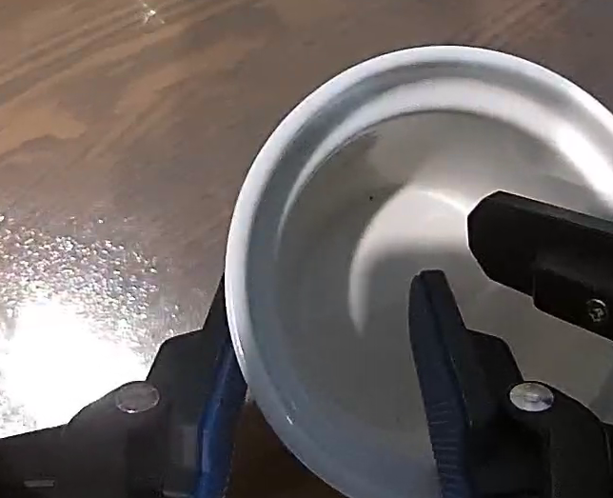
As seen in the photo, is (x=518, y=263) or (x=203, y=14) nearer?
(x=518, y=263)

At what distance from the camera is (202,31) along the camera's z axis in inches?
6.69

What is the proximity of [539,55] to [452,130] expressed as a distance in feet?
0.261

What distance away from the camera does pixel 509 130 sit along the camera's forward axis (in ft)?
0.371

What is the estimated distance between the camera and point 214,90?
0.166 meters

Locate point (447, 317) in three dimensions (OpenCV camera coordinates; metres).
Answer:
(0.024, 0.013, 0.101)

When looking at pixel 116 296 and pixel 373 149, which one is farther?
pixel 116 296

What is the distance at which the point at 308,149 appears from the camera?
0.102 m

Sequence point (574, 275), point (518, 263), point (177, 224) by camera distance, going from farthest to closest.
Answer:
1. point (177, 224)
2. point (518, 263)
3. point (574, 275)

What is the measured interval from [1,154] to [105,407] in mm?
111

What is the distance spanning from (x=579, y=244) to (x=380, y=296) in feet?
0.207

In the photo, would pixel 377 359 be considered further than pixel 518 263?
Yes

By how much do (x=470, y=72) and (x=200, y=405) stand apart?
7.5cm

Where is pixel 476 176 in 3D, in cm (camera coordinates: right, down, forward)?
(4.0, -1.6, 13.3)

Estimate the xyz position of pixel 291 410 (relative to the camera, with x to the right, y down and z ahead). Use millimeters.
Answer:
(-2, 25, 88)

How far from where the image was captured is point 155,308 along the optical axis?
153mm

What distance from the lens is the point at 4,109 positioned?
162mm

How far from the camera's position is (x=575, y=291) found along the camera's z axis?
86 millimetres

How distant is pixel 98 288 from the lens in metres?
0.153

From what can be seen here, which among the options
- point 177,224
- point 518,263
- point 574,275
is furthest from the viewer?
point 177,224

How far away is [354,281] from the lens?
5.82 inches

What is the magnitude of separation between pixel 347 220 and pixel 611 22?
12.6 cm

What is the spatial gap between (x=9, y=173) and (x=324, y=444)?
125 mm
